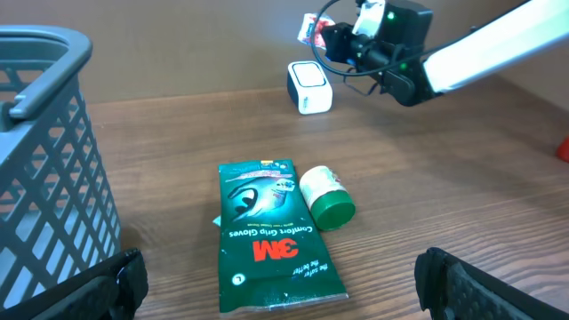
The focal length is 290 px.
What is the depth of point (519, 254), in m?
0.441
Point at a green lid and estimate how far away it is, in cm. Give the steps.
Location: (332, 210)
Opposite edges: (314, 220), (351, 201)
Size in the image = sqrt((351 - 314)**2 + (220 - 201)**2) = 42 px
Actual size ~ 6.1 cm
Distance from the camera = focal length * actual size / size in the image = 290 * 6.1 / 42 = 42.1 cm
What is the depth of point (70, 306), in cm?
6.4
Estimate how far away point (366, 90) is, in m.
0.831
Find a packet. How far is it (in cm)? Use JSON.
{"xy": [277, 270], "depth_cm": 34.0}
